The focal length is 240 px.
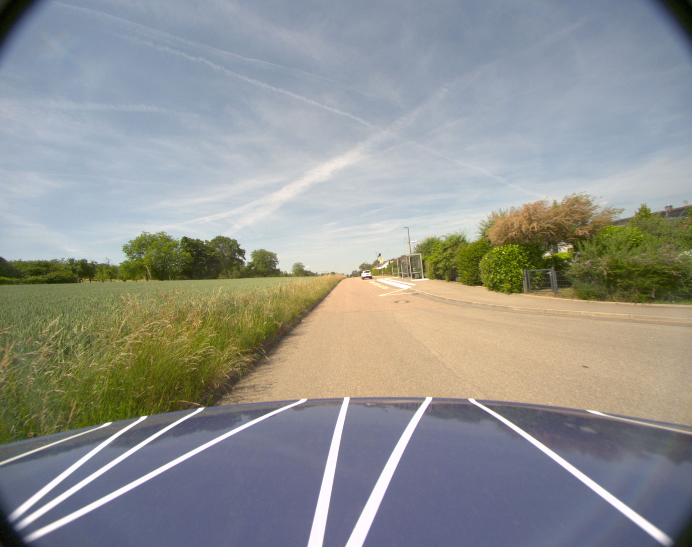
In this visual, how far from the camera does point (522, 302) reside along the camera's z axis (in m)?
10.2

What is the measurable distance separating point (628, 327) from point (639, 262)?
10.9ft

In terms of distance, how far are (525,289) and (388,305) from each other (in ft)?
20.5

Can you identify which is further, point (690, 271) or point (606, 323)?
point (690, 271)

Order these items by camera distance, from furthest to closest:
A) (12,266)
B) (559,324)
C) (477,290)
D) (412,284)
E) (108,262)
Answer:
(108,262) → (12,266) → (412,284) → (477,290) → (559,324)

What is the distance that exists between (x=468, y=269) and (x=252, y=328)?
1410 cm

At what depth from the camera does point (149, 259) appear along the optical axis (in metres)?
57.8

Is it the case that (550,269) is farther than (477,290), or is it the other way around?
(477,290)

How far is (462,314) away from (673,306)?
639 cm

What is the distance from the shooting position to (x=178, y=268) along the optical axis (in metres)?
61.6

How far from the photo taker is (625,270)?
8334 millimetres

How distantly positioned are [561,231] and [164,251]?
76003 millimetres

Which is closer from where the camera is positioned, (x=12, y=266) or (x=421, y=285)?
(x=421, y=285)

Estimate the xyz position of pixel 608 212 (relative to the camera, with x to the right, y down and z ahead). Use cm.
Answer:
(1099, -269, 1023)

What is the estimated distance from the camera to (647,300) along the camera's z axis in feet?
26.3

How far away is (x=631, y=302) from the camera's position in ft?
27.3

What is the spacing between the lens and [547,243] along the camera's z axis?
1197 centimetres

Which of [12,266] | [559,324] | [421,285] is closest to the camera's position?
[559,324]

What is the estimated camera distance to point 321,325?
812 cm

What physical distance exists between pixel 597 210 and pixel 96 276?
3827 inches

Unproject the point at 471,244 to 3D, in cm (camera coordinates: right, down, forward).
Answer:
(897, -228, 1759)

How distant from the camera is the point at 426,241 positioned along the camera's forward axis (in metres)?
26.1

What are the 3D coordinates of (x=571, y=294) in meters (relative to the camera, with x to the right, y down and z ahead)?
(9.14, 0.76, 9.92)
